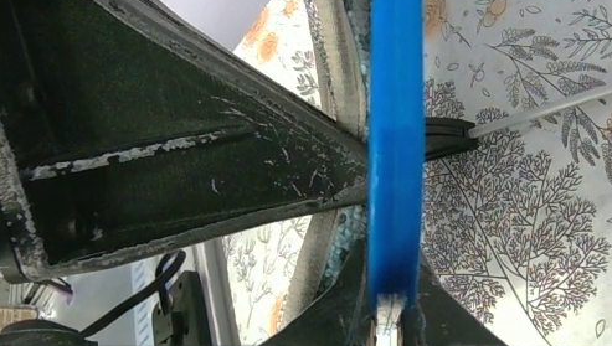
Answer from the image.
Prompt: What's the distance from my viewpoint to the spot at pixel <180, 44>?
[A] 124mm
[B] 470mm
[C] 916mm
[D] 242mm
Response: A

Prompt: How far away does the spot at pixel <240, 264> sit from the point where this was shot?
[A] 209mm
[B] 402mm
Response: B

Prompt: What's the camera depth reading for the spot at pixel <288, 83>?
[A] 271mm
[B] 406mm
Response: B

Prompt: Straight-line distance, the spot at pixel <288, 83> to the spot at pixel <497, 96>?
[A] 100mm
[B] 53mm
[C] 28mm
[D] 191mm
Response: D

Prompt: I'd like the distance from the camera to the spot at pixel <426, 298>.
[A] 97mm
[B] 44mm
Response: A

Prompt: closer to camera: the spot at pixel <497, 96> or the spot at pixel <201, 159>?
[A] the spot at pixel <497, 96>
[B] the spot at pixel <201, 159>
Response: B

